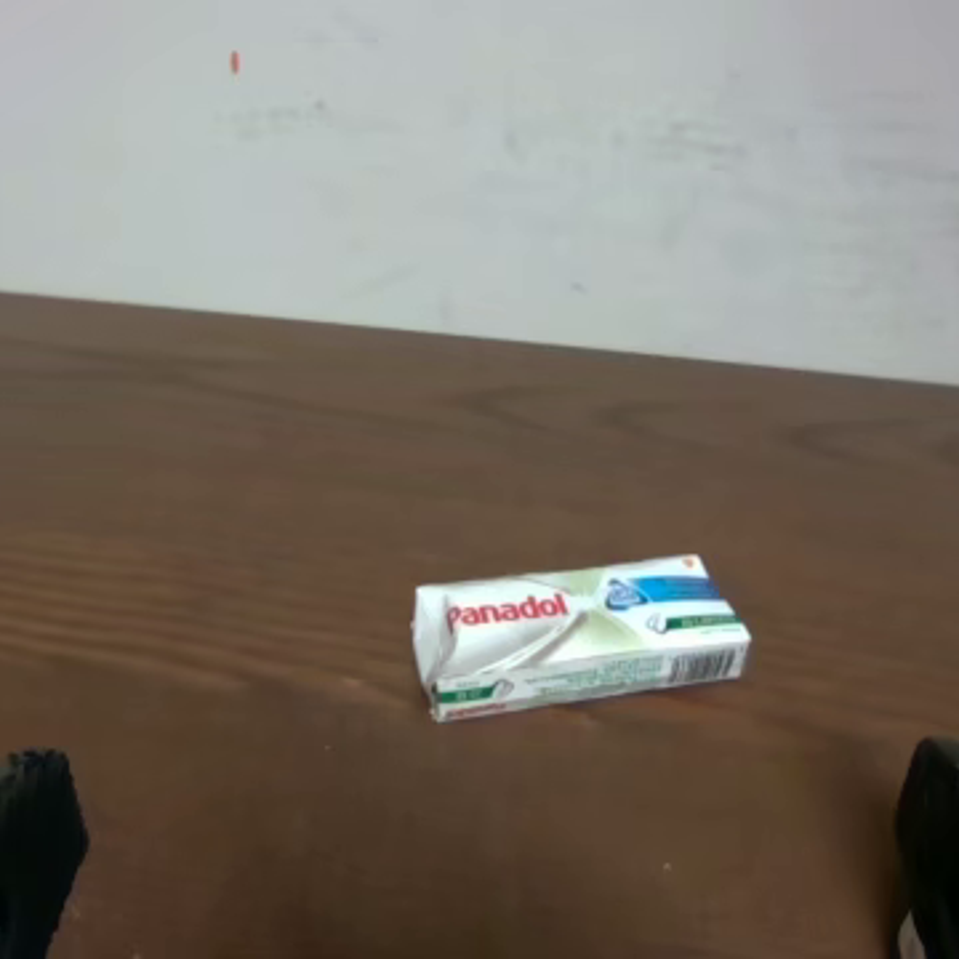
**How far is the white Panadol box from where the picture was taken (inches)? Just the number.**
12.5

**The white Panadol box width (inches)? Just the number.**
1.9

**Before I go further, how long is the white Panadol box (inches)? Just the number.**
4.8

